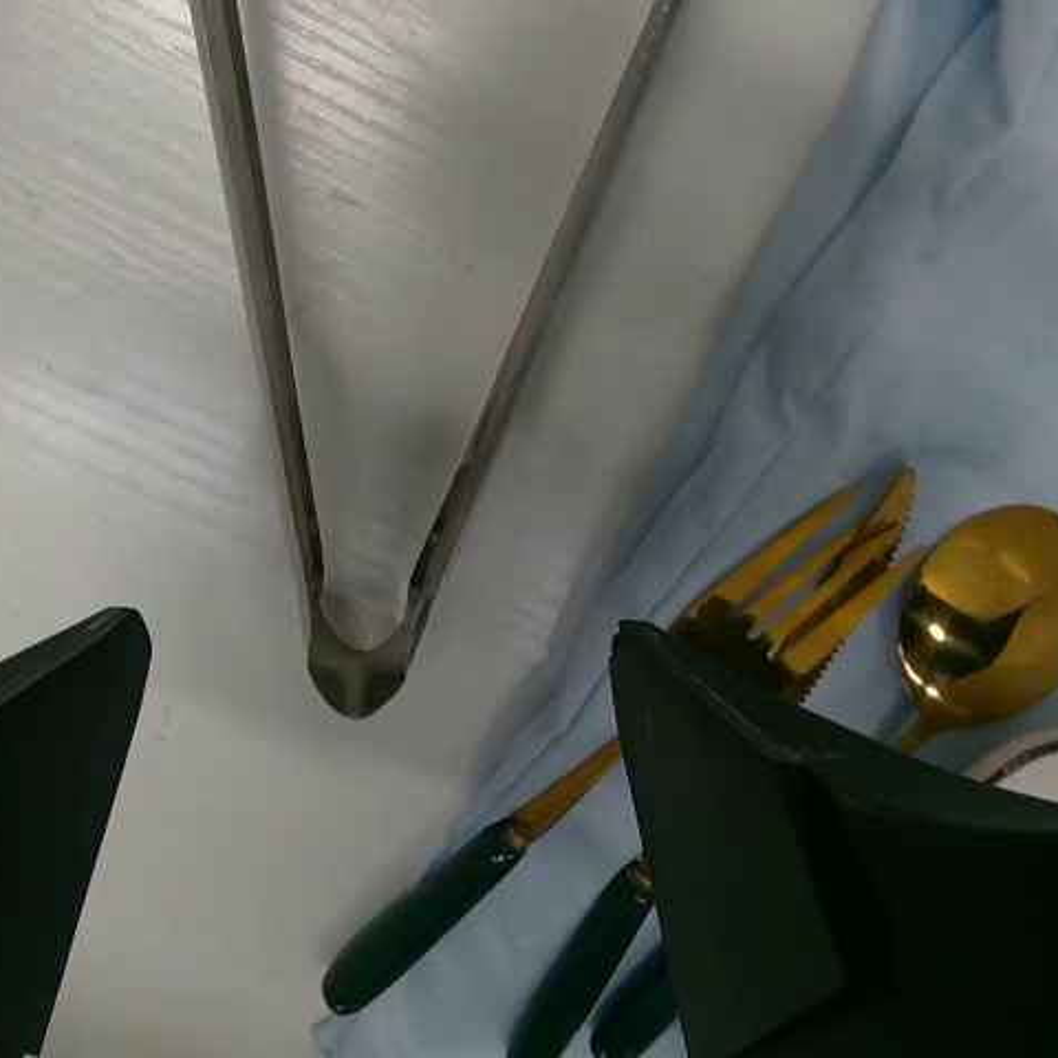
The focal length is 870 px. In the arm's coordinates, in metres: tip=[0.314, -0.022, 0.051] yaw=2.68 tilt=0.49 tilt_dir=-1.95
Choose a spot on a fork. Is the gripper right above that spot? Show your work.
Fork: pixel (776, 633)
Spot straight below the gripper: (388, 542)
Gap right in the picture ≈ 0.081 m
Gap up in the picture ≈ -0.014 m
Picture right, in the arm's axes = (cos(yaw), sin(yaw)) = (cos(2.68), sin(2.68)) = (-0.895, 0.445)
Picture up, in the arm's axes = (-sin(yaw), cos(yaw)) = (-0.445, -0.895)
Move = gap right * picture right + gap up * picture up = 0.081 * (-0.895, 0.445) + (-0.014) * (-0.445, -0.895) = (-0.066, 0.049) m
Goal = tip + move = (0.314, -0.022) + (-0.066, 0.049) = (0.248, 0.027) m
Length of the move = sqrt((-0.066)^2 + 0.049^2) = 0.082 m
Lined up (within 0.02 m)? 0.082 >= 0.02, so no
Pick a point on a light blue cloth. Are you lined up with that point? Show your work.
Light blue cloth: pixel (920, 314)
Spot straight below the gripper: (388, 542)
Gap right in the picture ≈ 0.094 m
Gap up in the picture ≈ 0.052 m
Picture right, in the arm's axes = (cos(yaw), sin(yaw)) = (cos(2.68), sin(2.68)) = (-0.895, 0.445)
Picture up, in the arm's axes = (-sin(yaw), cos(yaw)) = (-0.445, -0.895)
Move = gap right * picture right + gap up * picture up = 0.094 * (-0.895, 0.445) + 0.052 * (-0.445, -0.895) = (-0.107, -0.005) m
Goal = tip + move = (0.314, -0.022) + (-0.107, -0.005) = (0.207, -0.027) m
Length of the move = sqrt((-0.107)^2 + (-0.005)^2) = 0.107 m
Lined up (within 0.02 m)? 0.107 >= 0.02, so no
